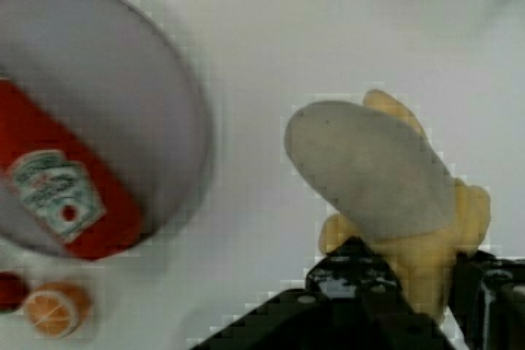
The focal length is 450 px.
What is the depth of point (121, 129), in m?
0.383
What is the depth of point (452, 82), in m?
0.403
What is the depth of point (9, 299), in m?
0.386
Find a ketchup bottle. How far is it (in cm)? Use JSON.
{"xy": [64, 185], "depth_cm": 33.6}
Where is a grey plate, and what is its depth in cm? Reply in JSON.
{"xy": [89, 57], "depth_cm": 38.0}
